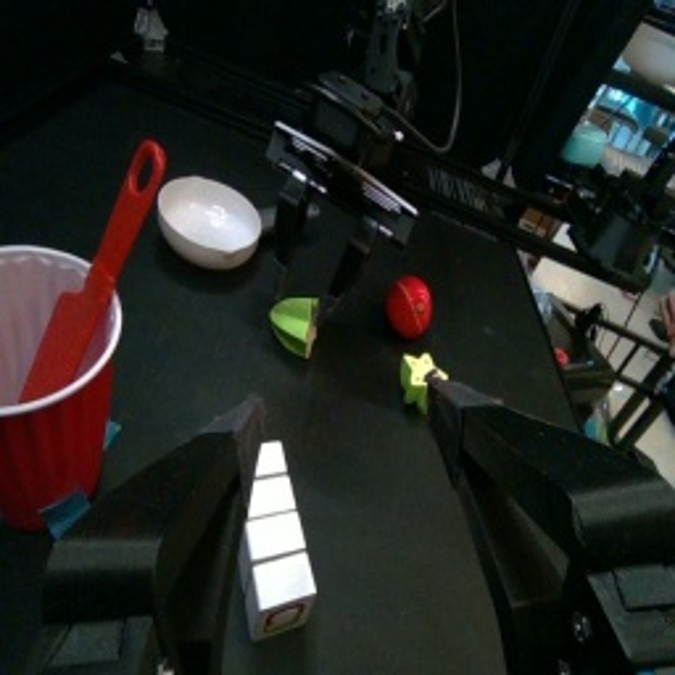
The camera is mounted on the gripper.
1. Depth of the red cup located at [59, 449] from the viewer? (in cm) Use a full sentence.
The red cup located at [59, 449] sits 23.1 cm from the camera.
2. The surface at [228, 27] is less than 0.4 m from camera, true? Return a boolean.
False
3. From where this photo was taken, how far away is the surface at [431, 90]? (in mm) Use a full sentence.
The surface at [431, 90] lies at roughly 895 mm from the camera.
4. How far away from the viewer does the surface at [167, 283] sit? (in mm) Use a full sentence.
In camera coordinates, the surface at [167, 283] has a depth of 449 mm.
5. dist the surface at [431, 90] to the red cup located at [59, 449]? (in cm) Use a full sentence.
In the real scene, the surface at [431, 90] and the red cup located at [59, 449] are separated by 88.1 cm, point to point.
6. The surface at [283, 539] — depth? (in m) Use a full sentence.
Seen from the camera, the surface at [283, 539] lies at a depth of 0.272 m.
